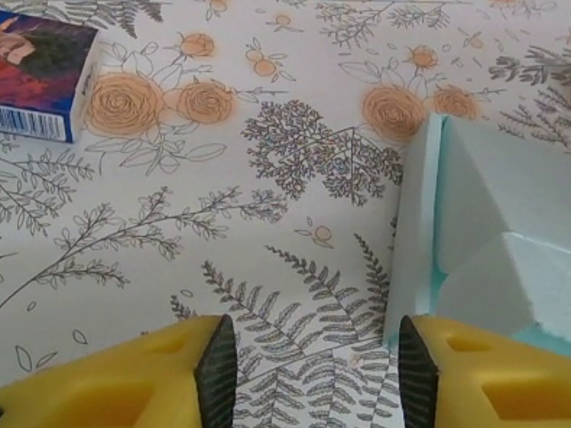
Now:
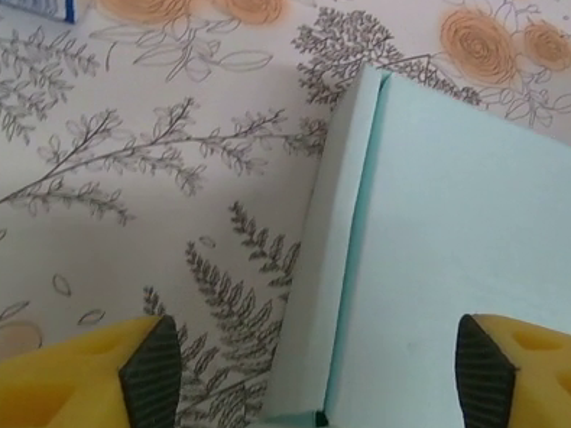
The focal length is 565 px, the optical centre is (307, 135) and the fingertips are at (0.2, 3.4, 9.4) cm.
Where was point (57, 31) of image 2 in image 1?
[60, 150]
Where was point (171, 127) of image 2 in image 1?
[152, 211]
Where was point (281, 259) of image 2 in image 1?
[244, 300]
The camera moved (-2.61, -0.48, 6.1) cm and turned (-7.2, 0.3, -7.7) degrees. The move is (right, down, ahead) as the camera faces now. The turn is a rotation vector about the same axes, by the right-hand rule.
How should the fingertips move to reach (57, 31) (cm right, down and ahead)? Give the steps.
Match in image 1: (60, 150)
Lens distortion: small
Without the rotation = (60, 150) rotated by (7.2, -0.3, 7.7) degrees = (59, 45)
Parallax in y = 45 - 31 = 14 px
Pixels from centre = 45 - 135 = -90 px
Depth = (focal length * move down - pixels from centre * move ahead) / parallax = (565 * (-0.48) - (-90) * 6.1) / 14 = (-271.2 - (-549)) / 14 = 277.8 / 14 = 19.8 cm
Right of the camera = (x - centre x) * depth / focal length = (57 - 307) * 19.8 / 565 = -8.8 cm
Down from the camera = (y - centre y) * depth / focal length = (31 - 135) * 19.8 / 565 = -3.6 cm
Offset = (right, down, depth) - fingertips = (-8.8, -3.6, 19.8) - (0.2, 3.4, 9.4) = (-9.0, -7.0, 10.4) cm
Between the fingers? no
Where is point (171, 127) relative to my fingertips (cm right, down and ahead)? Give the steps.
Match in image 1: (152, 211)
Lens distortion: small
Without the rotation = (152, 211) rotated by (7.2, -0.3, 7.7) degrees = (146, 118)
Parallax in x = 146 - 171 = -25 px
Pixels from centre = 146 - 307 = -161 px
Depth = (focal length * move right - pixels from centre * move ahead) / parallax = (565 * (-2.61) - (-161) * 6.1) / (-25) = (-1474.65 - (-982.1)) / (-25) = -492.55 / (-25) = 19.7 cm
Right of the camera = (x - centre x) * depth / focal length = (171 - 307) * 19.7 / 565 = -4.7 cm
Down from the camera = (y - centre y) * depth / focal length = (127 - 135) * 19.7 / 565 = -0.3 cm
Offset = (right, down, depth) - fingertips = (-4.7, -0.3, 19.7) - (0.2, 3.4, 9.4) = (-4.9, -3.7, 10.3) cm
Between the fingers? no
